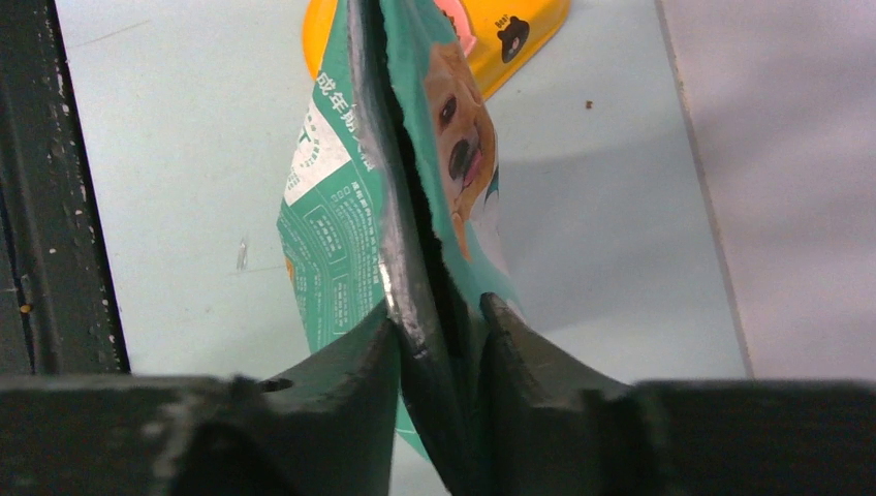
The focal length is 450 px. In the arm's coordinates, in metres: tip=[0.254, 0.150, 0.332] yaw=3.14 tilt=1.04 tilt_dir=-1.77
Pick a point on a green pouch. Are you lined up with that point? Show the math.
Green pouch: at (336, 185)
Going straight down, the gripper lands at: (439, 302)
Gap right in the image ≈ -0.030 m
Gap up in the image ≈ 0.056 m
Image right, in the arm's axes = (cos(yaw), sin(yaw)) = (cos(3.14), sin(3.14)) = (-1.000, 0.002)
Image up, in the arm's axes = (-sin(yaw), cos(yaw)) = (-0.002, -1.000)
Move = gap right × image right + gap up × image up = -0.030 × (-1.000, 0.002) + 0.056 × (-0.002, -1.000) = (0.030, -0.056) m
Goal = tip + move = (0.254, 0.150) + (0.030, -0.056) = (0.284, 0.094) m
Length of the move = √(0.030² + (-0.056)²) = 0.064 m
Lined up (within 0.02 m)? 0.064 ≥ 0.02, so no
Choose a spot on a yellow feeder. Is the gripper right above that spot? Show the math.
Yellow feeder: at (506, 28)
Going straight down, the gripper lands at: (439, 302)
Gap right in the image ≈ 0.166 m
Gap up in the image ≈ 0.304 m
Image right, in the arm's axes = (cos(yaw), sin(yaw)) = (cos(3.14), sin(3.14)) = (-1.000, 0.002)
Image up, in the arm's axes = (-sin(yaw), cos(yaw)) = (-0.002, -1.000)
Move = gap right × image right + gap up × image up = 0.166 × (-1.000, 0.002) + 0.304 × (-0.002, -1.000) = (-0.167, -0.304) m
Goal = tip + move = (0.254, 0.150) + (-0.167, -0.304) = (0.087, -0.154) m
Length of the move = √((-0.167)² + (-0.304)²) = 0.347 m
Lined up (within 0.02 m)? 0.347 ≥ 0.02, so no
